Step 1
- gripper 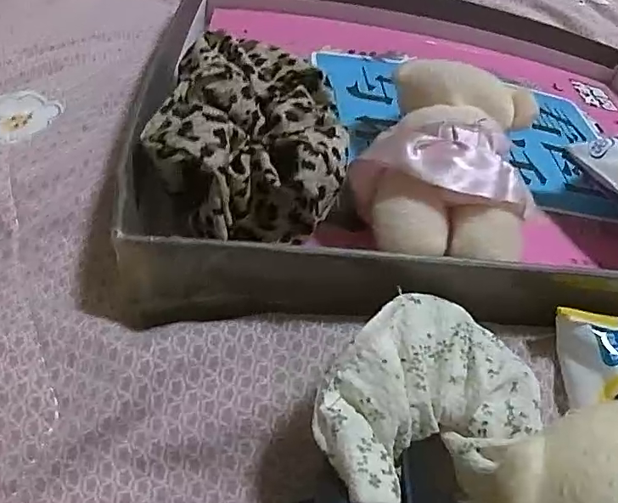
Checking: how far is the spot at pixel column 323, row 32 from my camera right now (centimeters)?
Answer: 28.9 centimeters
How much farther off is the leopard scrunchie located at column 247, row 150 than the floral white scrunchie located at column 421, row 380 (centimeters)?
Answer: 4.5 centimeters
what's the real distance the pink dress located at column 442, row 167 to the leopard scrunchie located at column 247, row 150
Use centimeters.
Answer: 6.0 centimeters
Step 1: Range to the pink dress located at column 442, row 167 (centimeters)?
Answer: 15.5 centimeters
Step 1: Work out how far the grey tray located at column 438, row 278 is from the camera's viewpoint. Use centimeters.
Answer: 14.0 centimeters
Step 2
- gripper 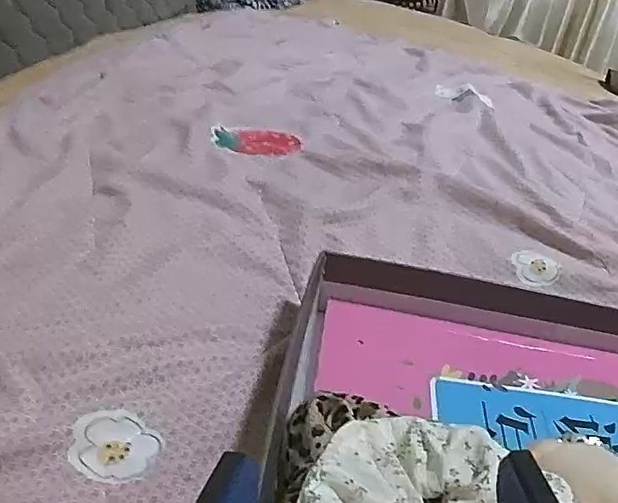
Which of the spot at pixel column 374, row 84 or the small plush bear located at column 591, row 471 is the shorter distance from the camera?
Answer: the small plush bear located at column 591, row 471
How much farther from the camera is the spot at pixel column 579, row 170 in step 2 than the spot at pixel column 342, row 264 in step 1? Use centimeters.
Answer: 38.0 centimeters
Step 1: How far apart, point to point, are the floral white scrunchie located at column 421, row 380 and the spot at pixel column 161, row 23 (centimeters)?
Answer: 24.3 centimeters
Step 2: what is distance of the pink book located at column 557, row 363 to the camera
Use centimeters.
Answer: 27.1 centimeters
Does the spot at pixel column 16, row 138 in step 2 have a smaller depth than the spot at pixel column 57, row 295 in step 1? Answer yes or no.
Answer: no
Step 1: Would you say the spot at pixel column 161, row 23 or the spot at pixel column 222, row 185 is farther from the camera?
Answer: the spot at pixel column 161, row 23
